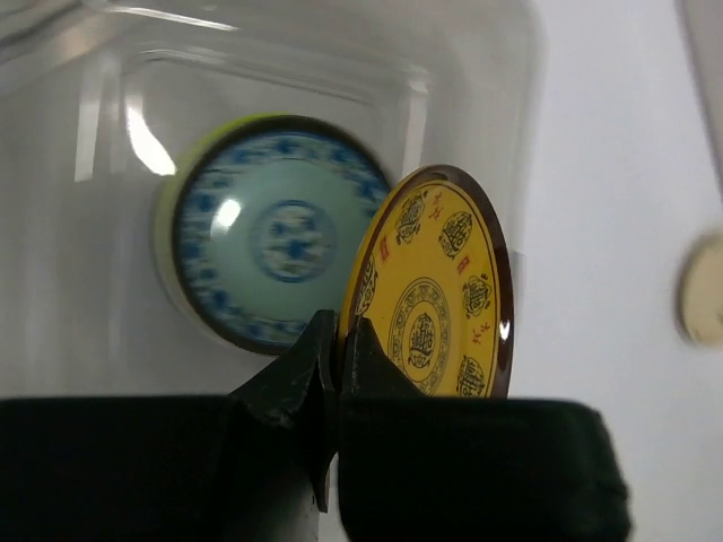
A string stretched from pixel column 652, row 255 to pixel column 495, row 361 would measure 40 cm.
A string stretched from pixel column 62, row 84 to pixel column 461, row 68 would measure 29 cm.
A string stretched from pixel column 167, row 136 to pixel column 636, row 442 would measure 63 cm.
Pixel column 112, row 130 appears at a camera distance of 27 cm.
